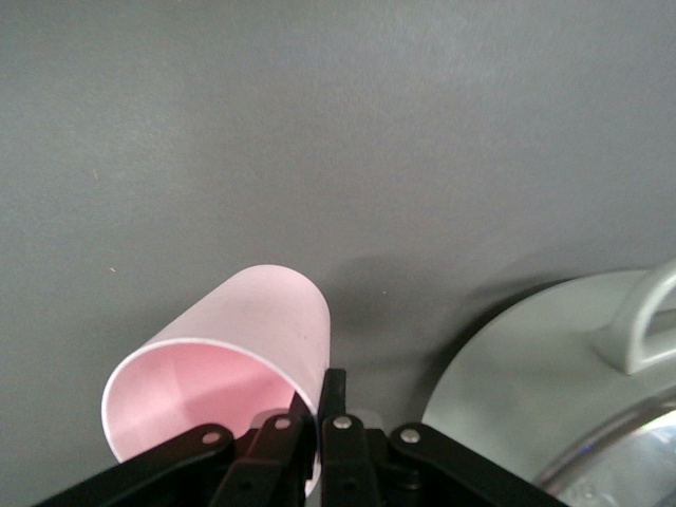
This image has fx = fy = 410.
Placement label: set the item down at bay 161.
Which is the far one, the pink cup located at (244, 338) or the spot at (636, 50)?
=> The spot at (636, 50).
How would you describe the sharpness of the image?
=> Slightly soft and grainy
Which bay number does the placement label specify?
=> Bay 161
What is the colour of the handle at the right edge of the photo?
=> White
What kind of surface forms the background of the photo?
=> A plain, smooth grey surface
